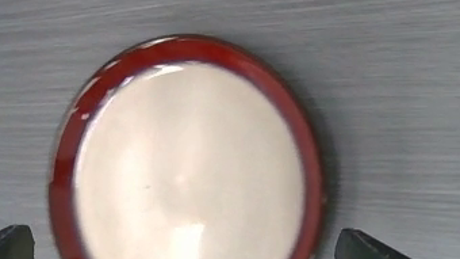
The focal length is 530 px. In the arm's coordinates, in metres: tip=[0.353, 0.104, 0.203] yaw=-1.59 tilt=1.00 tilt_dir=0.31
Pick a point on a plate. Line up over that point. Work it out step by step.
Plate: at (187, 186)
Spot straight below the gripper: (319, 218)
Offset right in the picture ≈ -0.089 m
Offset up in the picture ≈ 0.019 m
Picture right, in the arm's axes = (cos(yaw), sin(yaw)) = (cos(-1.59), sin(-1.59)) = (-0.019, -1.000)
Picture up, in the arm's axes = (-sin(yaw), cos(yaw)) = (1.000, -0.019)
Move = offset right × picture right + offset up × picture up = -0.089 × (-0.019, -1.000) + 0.019 × (1.000, -0.019) = (0.021, 0.089) m
Goal = tip + move = (0.353, 0.104) + (0.021, 0.089) = (0.374, 0.193) m
Length of the move = √(0.021² + 0.089²) = 0.091 m
Lined up already (within 0.02 m)? 0.091 ≥ 0.02, so no
